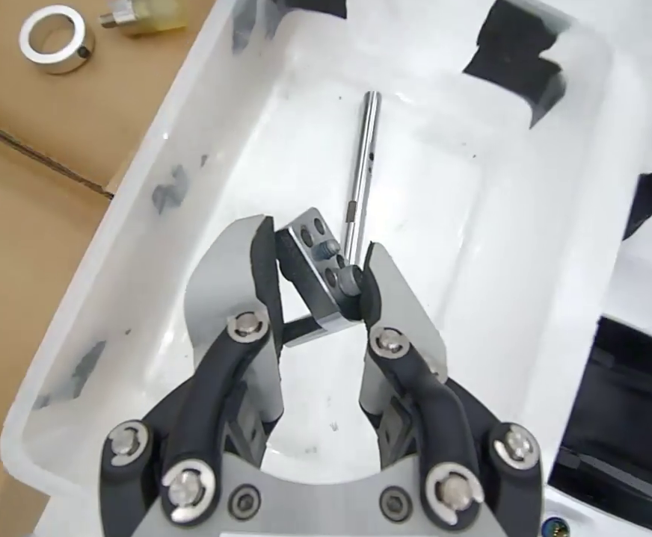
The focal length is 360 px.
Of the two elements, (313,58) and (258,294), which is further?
(313,58)

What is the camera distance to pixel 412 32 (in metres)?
0.273

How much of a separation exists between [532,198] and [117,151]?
0.308 meters

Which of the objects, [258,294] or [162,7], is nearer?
[258,294]

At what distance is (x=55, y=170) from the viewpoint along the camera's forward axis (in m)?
0.238

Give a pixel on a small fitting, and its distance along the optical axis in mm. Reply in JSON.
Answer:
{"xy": [140, 13], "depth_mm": 240}

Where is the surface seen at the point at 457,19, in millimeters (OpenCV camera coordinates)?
(107, -203, 277)

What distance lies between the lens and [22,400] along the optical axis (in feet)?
0.462

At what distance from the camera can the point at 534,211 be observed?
264 millimetres

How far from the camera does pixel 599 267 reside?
0.266 meters

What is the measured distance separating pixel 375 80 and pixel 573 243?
193 millimetres

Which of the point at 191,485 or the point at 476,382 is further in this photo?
the point at 476,382

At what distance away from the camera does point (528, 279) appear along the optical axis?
0.852 ft

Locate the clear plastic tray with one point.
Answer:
(205, 47)

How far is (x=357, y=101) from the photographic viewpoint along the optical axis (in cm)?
26.5

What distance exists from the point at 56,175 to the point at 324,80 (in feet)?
0.678

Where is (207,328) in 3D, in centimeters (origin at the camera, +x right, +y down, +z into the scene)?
(-3.3, 1.7, 9.9)

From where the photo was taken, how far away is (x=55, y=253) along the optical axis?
23.5 cm

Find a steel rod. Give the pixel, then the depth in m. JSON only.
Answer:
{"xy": [366, 166], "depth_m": 0.258}

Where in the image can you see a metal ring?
(56, 40)

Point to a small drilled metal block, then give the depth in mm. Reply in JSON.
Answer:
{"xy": [301, 237], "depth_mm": 131}

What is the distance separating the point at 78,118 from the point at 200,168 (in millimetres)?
125
